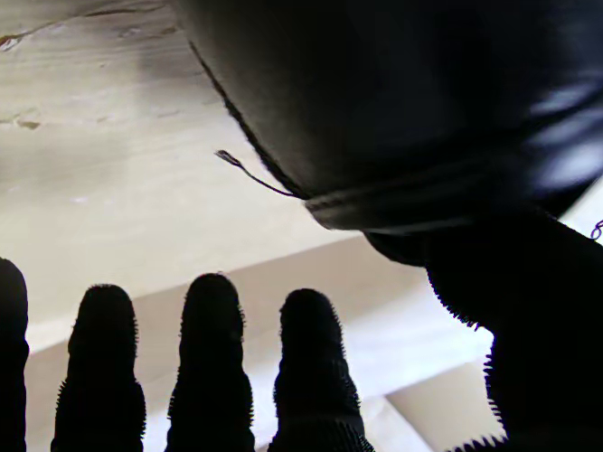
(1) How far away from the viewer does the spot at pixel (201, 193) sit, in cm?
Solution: The estimated depth of the spot at pixel (201, 193) from the camera is 27.1 cm.
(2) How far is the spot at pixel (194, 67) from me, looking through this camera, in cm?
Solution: Relative to the camera, the spot at pixel (194, 67) sits at a depth of 16.5 cm.
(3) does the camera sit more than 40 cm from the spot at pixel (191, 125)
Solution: no
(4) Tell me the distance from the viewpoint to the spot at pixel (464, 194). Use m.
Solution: The z-distance from the camera to the spot at pixel (464, 194) is 0.080 m.
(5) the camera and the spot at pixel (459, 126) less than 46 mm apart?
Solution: no
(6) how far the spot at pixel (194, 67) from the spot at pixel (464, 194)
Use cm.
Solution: From the spot at pixel (194, 67) to the spot at pixel (464, 194) it is 11.6 cm.
